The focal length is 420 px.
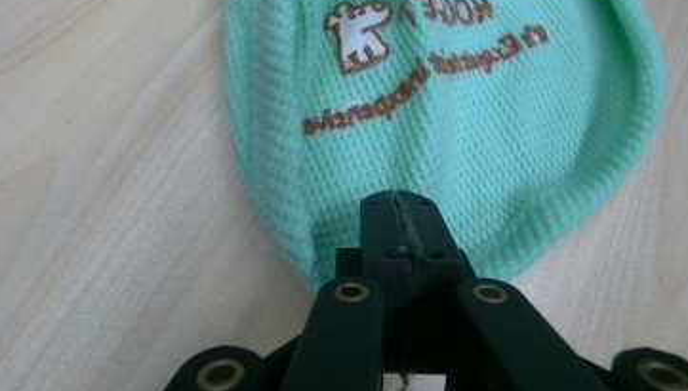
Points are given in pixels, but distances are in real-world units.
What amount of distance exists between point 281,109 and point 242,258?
0.133 ft

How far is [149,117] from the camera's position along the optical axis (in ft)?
0.38

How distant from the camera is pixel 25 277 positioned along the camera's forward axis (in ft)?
0.34

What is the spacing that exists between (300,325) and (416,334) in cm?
3.8

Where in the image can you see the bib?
[450, 94]

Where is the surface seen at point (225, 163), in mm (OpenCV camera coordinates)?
(-33, -9, 116)

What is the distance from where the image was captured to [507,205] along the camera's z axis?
0.10m

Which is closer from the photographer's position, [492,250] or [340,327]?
[340,327]

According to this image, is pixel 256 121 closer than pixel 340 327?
No

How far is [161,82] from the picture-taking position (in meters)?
0.12

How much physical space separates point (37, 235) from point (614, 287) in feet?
0.52

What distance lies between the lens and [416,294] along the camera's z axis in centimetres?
7.7

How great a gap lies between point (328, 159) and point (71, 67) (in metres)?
0.08

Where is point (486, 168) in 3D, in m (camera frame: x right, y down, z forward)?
(0.037, -0.007, 0.106)

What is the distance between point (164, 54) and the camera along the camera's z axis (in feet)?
0.40

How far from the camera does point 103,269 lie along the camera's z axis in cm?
10.5

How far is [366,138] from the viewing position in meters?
0.10

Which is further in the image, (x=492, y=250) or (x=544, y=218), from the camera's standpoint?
(x=544, y=218)
